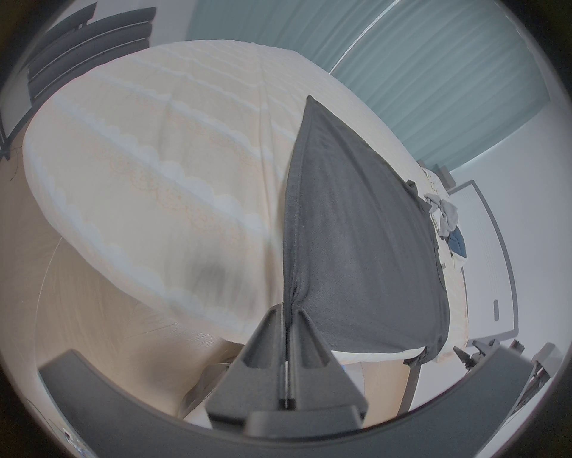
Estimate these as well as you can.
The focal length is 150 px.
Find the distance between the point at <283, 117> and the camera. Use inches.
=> ~8.0 in
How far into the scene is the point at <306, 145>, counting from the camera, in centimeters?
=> ~19.5 cm
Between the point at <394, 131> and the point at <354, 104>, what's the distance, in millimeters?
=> ~1081 mm
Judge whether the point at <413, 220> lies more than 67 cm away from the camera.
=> no
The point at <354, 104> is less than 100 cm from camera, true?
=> yes
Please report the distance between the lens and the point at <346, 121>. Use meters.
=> ~0.355 m
